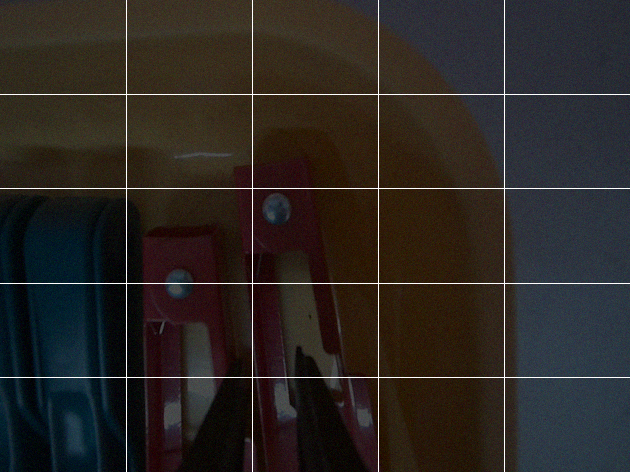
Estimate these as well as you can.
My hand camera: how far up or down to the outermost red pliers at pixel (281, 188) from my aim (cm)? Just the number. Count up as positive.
4.4
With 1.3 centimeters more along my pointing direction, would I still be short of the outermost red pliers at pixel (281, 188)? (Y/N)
Y
